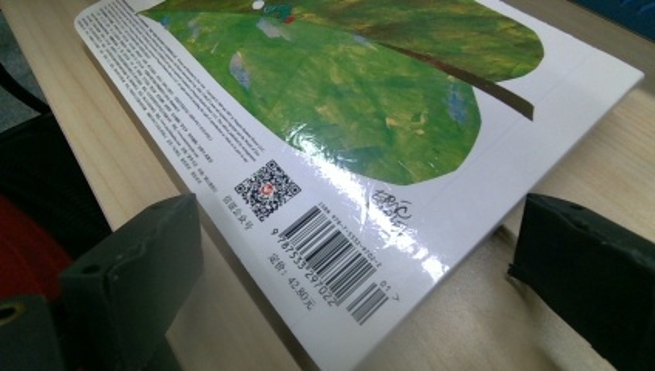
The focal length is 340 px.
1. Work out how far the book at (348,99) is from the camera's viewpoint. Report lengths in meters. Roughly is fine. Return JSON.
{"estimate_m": 0.11}
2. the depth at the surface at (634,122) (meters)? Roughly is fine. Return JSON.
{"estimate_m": 0.12}
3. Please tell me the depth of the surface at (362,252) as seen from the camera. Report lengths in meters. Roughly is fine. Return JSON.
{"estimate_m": 0.09}
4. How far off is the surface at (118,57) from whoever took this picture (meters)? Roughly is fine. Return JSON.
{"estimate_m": 0.14}
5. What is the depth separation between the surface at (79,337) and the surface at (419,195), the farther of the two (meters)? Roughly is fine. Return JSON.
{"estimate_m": 0.04}
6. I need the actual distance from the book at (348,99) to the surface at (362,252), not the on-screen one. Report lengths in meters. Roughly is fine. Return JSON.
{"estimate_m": 0.05}
